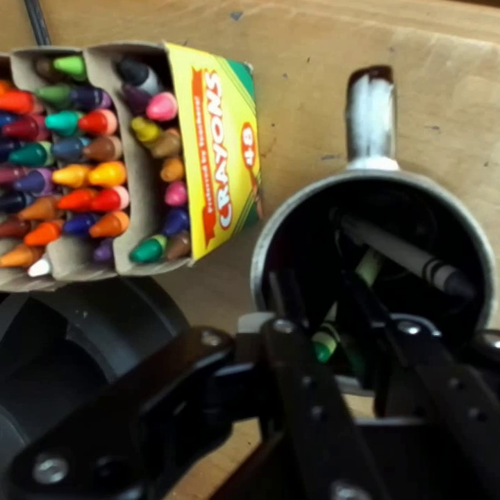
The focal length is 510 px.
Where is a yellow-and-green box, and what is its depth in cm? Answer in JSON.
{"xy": [217, 149], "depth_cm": 19.5}
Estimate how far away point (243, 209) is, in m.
0.226
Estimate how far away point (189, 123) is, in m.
0.174
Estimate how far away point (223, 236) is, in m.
0.203
